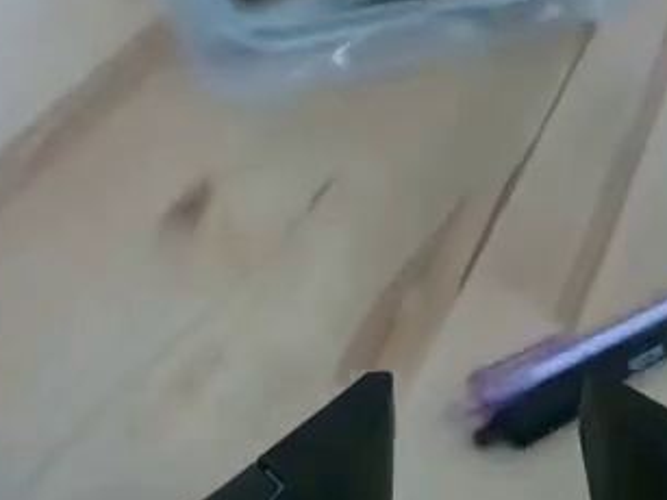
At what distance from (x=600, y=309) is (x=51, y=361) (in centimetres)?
18.1

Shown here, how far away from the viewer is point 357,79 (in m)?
0.262

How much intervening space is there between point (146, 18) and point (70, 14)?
0.023 meters

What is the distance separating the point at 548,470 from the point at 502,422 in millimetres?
22

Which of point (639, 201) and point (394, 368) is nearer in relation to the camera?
point (394, 368)

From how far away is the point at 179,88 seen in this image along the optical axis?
9.29 inches

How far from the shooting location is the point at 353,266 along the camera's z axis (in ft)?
0.744

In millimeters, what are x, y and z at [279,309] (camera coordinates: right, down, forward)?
(-15, 18, 212)

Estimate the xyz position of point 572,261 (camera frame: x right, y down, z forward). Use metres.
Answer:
(0.090, 0.004, 0.256)

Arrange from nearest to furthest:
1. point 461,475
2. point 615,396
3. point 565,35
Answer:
point 615,396, point 461,475, point 565,35

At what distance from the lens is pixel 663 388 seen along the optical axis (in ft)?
0.801

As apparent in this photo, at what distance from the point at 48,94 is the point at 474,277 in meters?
0.143

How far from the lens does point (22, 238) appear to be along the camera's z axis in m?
0.199

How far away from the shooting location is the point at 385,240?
0.235m

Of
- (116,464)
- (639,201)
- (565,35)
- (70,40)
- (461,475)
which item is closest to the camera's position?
(116,464)

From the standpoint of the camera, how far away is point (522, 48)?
300 mm

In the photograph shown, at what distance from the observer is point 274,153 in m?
0.236

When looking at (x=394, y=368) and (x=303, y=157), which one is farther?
(x=303, y=157)

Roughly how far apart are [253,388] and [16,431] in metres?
0.058

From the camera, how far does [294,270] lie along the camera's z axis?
220mm

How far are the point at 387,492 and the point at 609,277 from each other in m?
0.192

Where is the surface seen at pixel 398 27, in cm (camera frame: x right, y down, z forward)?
(2.7, -8.8, 28.1)

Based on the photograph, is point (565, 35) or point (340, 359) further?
point (565, 35)
